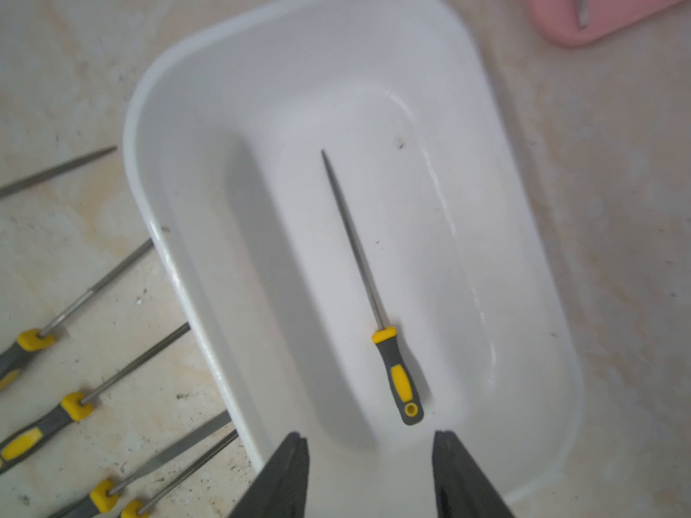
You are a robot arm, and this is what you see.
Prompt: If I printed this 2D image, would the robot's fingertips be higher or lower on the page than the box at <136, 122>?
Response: lower

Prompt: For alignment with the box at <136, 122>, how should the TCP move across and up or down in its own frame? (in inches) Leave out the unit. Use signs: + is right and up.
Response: (-4.1, 3.1)

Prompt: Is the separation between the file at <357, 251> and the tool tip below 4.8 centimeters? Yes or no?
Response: no

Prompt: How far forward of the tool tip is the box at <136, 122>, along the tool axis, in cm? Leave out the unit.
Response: 7.9

